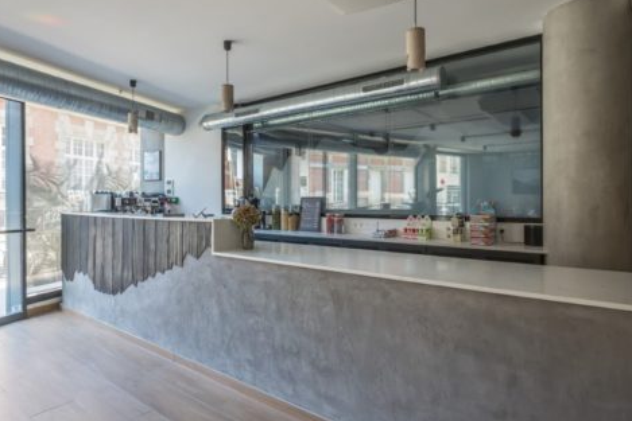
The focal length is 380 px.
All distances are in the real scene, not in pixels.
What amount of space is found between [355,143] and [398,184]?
74 cm

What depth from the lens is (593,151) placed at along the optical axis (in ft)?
8.78

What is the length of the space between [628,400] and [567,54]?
7.27 ft

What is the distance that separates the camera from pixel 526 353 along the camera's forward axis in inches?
68.2

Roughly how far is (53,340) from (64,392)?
1127 mm

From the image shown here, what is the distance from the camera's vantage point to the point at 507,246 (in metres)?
3.24

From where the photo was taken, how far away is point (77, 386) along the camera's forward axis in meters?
2.64

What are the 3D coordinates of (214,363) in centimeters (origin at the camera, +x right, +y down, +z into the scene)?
(-78, 117, 286)

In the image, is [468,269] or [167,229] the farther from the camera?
[167,229]

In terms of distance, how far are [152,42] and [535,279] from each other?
10.7 ft

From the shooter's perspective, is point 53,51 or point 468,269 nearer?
point 468,269

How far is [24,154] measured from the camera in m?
3.96

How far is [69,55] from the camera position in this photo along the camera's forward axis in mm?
3292

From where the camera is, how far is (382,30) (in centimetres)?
306

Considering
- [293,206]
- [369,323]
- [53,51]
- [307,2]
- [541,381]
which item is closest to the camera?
[541,381]

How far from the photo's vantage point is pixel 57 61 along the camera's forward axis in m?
3.42

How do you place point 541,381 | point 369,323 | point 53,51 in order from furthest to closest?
point 53,51, point 369,323, point 541,381

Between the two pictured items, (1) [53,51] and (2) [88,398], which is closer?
(2) [88,398]

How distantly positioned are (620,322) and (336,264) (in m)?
1.26

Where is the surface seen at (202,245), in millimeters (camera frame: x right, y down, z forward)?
(-905, 276, 2918)

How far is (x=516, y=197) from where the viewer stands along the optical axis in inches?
137

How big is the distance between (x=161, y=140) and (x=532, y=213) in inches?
199

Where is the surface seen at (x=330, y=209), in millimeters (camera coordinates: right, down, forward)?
(162, -21, 4591)
